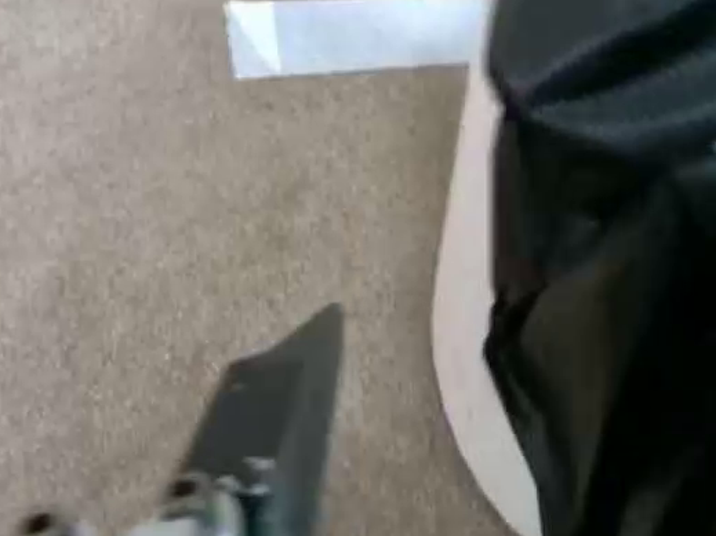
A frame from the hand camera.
camera to the bin wall at <468, 317> distance pls
Reply in plain English. Answer: Relative to the camera, the bin wall at <468, 317> sits at a depth of 12.0 inches.
Are the camera and the spot at pixel <420, 336> separated by more than 6.4 inches? (Y/N) Answer: Y
From where this photo was taken, how far away is the spot at pixel <196, 290>? Reply in plain English. Answer: The picture puts the spot at pixel <196, 290> at a depth of 14.6 inches.
Which is closest to the camera between the spot at pixel <388, 61> and the spot at pixel <184, 254>? Reply in plain English. Answer: Comparing the spot at pixel <388, 61> with the spot at pixel <184, 254>, the nearer to the camera is the spot at pixel <184, 254>.
